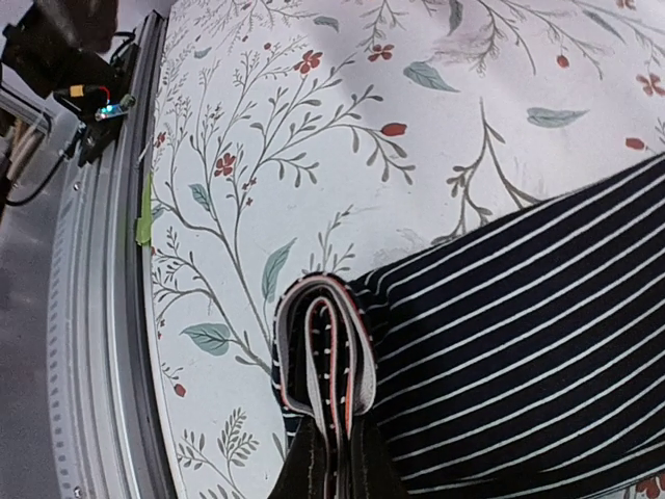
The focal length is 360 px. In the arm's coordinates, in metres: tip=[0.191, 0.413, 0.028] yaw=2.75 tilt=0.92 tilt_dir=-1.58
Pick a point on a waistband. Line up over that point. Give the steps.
Waistband: at (320, 344)
Going straight down, the gripper lands at: (339, 429)
Error right in the image ~ 0.001 m
Error up in the image ~ 0.023 m
Image right, in the arm's axes = (cos(yaw), sin(yaw)) = (cos(2.75), sin(2.75)) = (-0.924, 0.382)
Image up, in the arm's axes = (-sin(yaw), cos(yaw)) = (-0.382, -0.924)
Move = error right * image right + error up * image up = 0.001 * (-0.924, 0.382) + 0.023 * (-0.382, -0.924) = (-0.010, -0.021) m
Goal = tip + move = (0.191, 0.413) + (-0.010, -0.021) = (0.181, 0.392) m
Distance to move = sqrt((-0.010)**2 + (-0.021)**2) = 0.023 m
Lined up already (within 0.02 m)? 0.023 >= 0.02, so no
